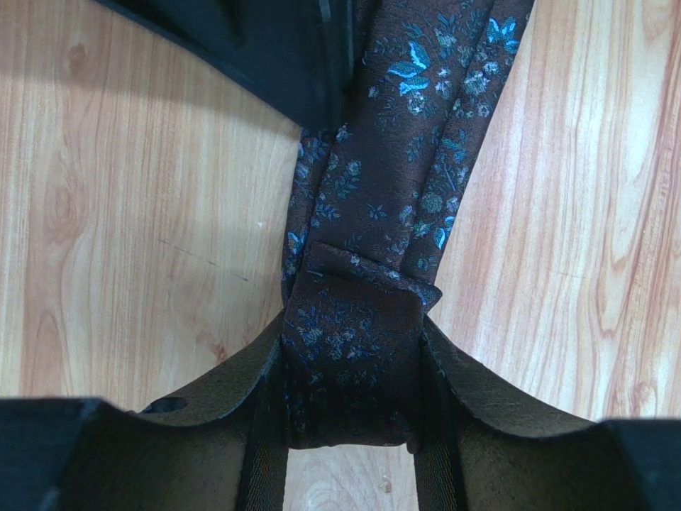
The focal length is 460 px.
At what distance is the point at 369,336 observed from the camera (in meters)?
0.119

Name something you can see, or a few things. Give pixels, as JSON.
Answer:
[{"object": "tie", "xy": [418, 118]}]

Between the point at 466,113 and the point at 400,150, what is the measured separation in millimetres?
25

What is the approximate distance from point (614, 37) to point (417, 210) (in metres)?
0.088

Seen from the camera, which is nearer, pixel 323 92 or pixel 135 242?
pixel 323 92

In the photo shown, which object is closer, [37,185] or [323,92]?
[323,92]

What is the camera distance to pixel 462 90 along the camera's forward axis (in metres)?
0.145

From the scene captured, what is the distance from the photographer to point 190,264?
15.4cm

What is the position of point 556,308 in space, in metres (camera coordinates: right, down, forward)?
(0.075, 0.018, 0.157)

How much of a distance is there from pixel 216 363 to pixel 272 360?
2.64 inches

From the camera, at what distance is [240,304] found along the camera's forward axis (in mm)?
156

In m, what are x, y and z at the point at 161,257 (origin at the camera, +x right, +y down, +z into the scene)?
(-0.059, 0.001, 0.154)

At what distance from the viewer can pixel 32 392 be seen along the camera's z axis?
0.158 meters

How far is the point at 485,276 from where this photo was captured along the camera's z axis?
15.6cm

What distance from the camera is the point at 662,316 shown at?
0.158m

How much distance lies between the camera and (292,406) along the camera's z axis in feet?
0.382

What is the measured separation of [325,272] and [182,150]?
2.41 inches

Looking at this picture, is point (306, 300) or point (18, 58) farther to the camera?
point (18, 58)
